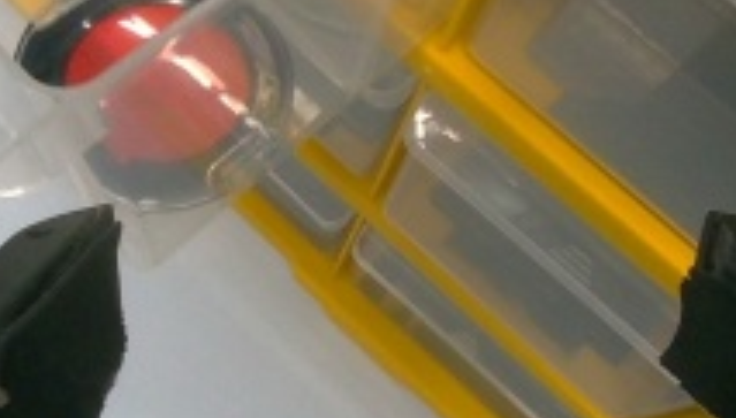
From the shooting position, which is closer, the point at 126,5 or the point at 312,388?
the point at 126,5

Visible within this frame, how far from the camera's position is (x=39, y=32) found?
163mm

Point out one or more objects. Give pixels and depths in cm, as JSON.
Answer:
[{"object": "red disc", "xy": [160, 88], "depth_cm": 9.7}]

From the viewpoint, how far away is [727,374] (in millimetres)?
90

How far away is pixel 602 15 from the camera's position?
158 mm

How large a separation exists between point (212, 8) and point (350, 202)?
192mm

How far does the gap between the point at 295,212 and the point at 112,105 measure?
260 millimetres

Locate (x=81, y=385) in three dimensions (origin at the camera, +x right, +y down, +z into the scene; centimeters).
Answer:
(-3.2, 1.9, 8.1)

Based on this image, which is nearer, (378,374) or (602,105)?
(602,105)

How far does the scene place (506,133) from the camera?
194mm

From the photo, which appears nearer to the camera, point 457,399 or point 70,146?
point 70,146

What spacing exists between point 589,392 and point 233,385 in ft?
0.580

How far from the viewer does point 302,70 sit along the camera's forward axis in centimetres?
13.7

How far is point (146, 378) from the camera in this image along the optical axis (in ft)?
1.171

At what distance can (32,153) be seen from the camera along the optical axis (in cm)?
8.7

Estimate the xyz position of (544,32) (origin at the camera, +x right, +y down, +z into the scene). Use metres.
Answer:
(0.039, -0.040, 0.172)

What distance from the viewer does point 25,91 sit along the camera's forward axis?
0.084 meters

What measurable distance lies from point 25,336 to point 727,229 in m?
0.078
